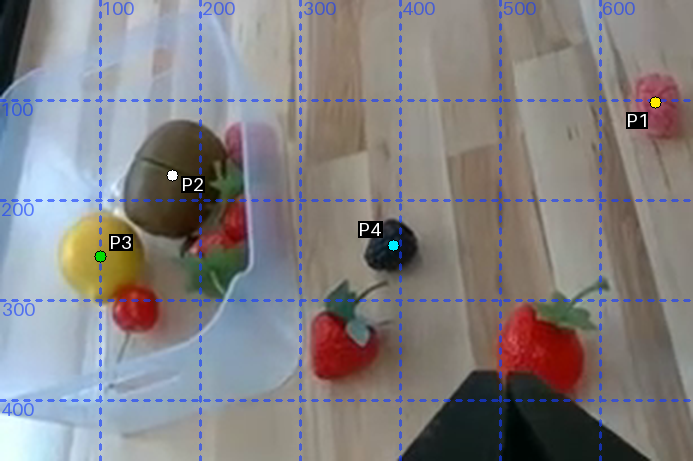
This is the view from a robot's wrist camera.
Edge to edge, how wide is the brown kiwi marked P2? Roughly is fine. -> 5 centimeters
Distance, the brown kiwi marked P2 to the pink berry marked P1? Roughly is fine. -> 25 centimeters
